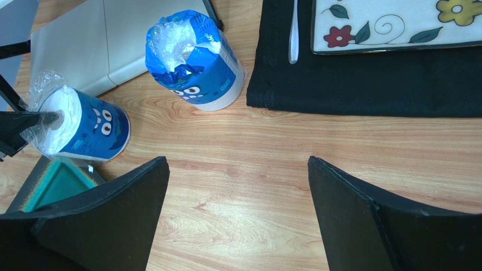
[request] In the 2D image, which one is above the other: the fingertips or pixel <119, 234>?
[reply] the fingertips
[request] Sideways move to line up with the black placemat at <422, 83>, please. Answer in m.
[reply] 0.230 meters right
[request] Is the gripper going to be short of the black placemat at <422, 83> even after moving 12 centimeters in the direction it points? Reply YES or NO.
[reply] YES
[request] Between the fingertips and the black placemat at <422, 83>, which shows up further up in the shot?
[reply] the black placemat at <422, 83>
